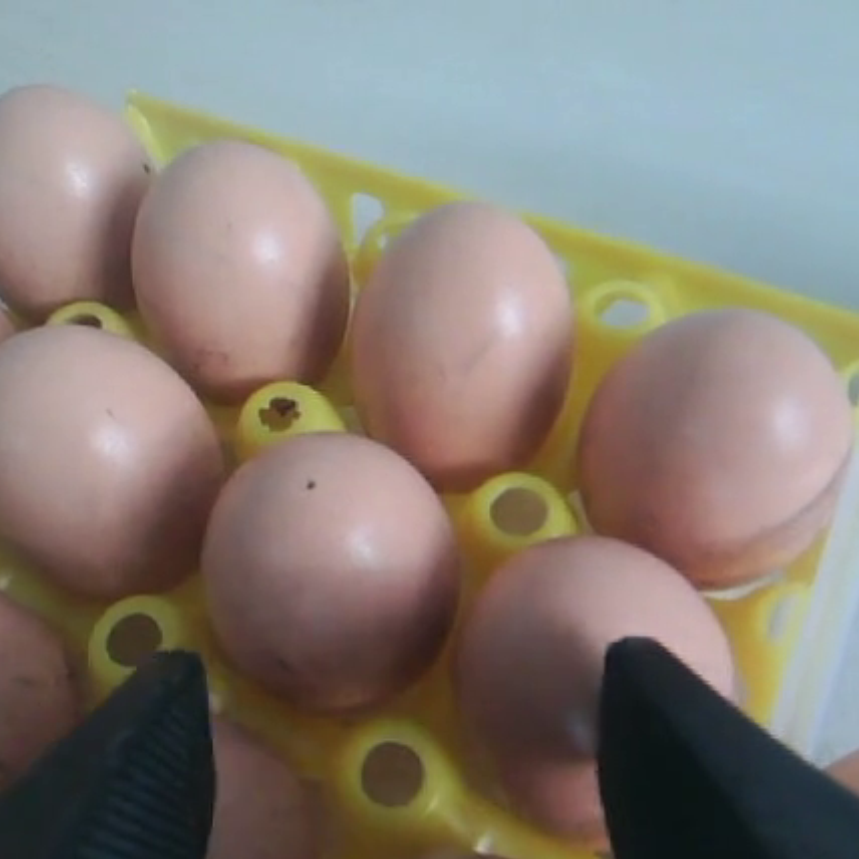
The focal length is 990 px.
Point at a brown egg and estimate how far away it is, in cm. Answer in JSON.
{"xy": [717, 430], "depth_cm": 14.7}
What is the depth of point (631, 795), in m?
0.106
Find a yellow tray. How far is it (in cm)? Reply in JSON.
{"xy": [641, 285], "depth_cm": 18.8}
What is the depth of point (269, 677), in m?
0.145
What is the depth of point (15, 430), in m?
0.156
